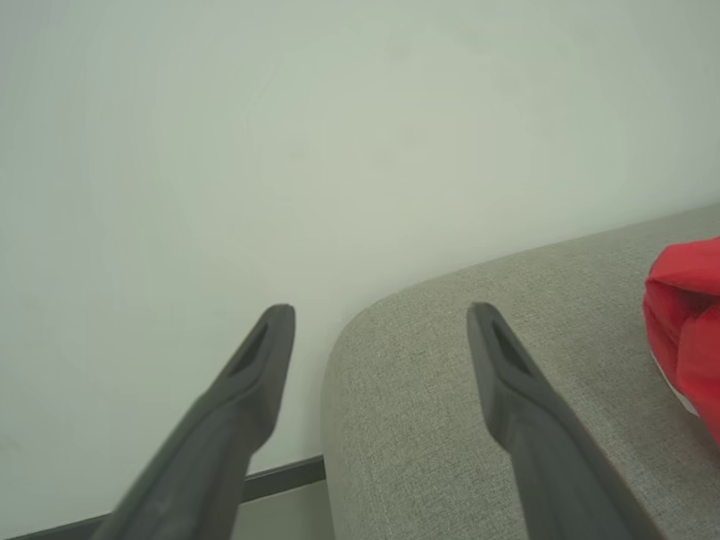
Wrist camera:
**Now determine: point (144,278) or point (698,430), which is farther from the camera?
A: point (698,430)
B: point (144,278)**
B

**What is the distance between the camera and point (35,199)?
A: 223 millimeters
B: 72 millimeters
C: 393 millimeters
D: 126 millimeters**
C

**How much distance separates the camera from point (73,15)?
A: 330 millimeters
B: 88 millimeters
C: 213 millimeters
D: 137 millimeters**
A

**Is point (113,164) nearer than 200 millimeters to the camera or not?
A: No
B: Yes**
A

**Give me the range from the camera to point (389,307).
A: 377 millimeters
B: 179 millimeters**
A

